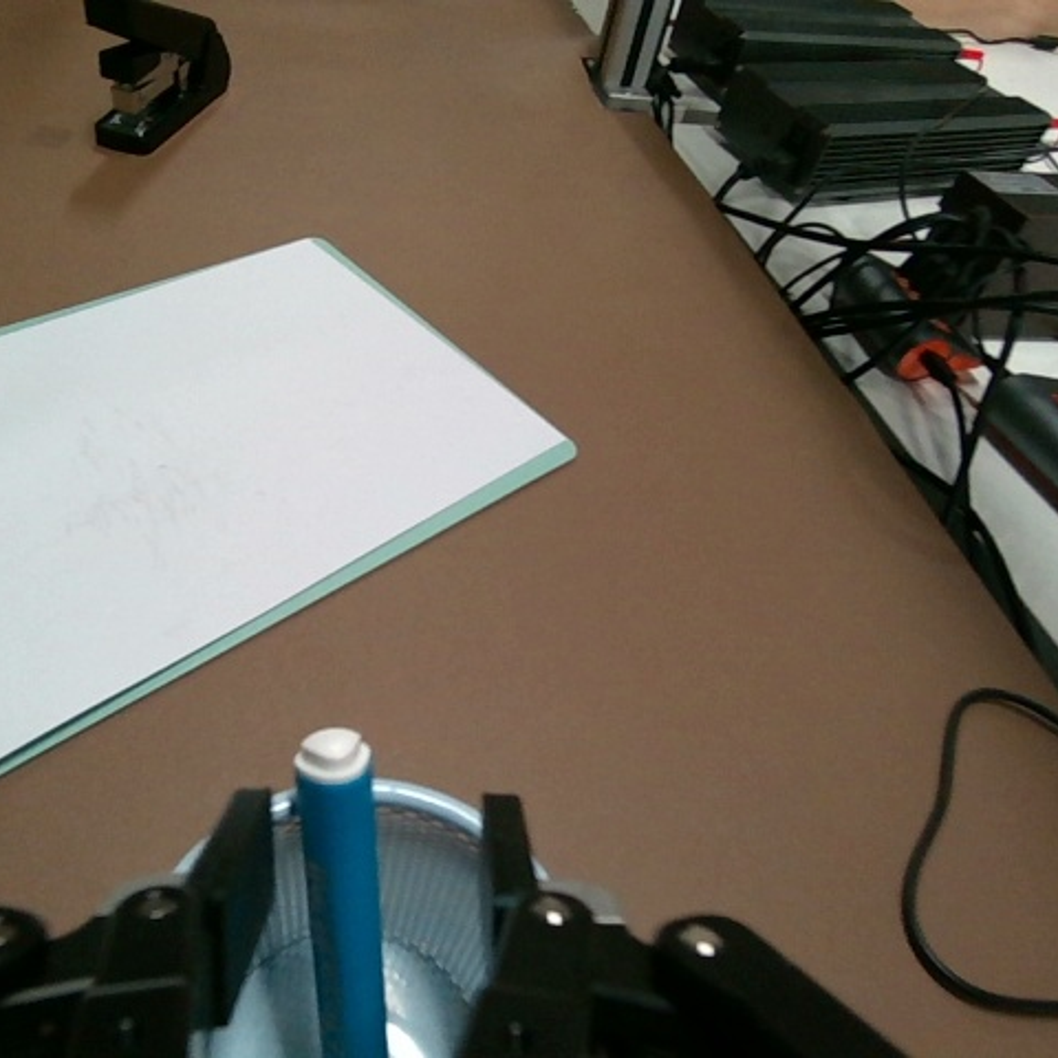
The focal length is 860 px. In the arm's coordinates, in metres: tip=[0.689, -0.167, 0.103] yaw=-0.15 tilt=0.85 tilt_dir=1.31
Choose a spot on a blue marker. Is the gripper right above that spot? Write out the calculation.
Blue marker: pixel (336, 759)
Going straight down, the gripper lands at: (381, 843)
Error right in the picture: about -0.010 m
Error up in the picture: about 0.007 m
Picture right, in the arm's axes = (cos(yaw), sin(yaw)) = (cos(-0.15), sin(-0.15)) = (0.989, -0.149)
Picture up, in the arm's axes = (-sin(yaw), cos(yaw)) = (0.149, 0.989)
Move = error right * picture right + error up * picture up = -0.010 * (0.989, -0.149) + 0.007 * (0.149, 0.989) = (-0.009, 0.008) m
Goal = tip + move = (0.689, -0.167) + (-0.009, 0.008) = (0.680, -0.159) m
Length of the move = sqrt((-0.009)^2 + 0.008^2) = 0.012 m
Lined up (within 0.02 m)? 0.012 < 0.02, so yes
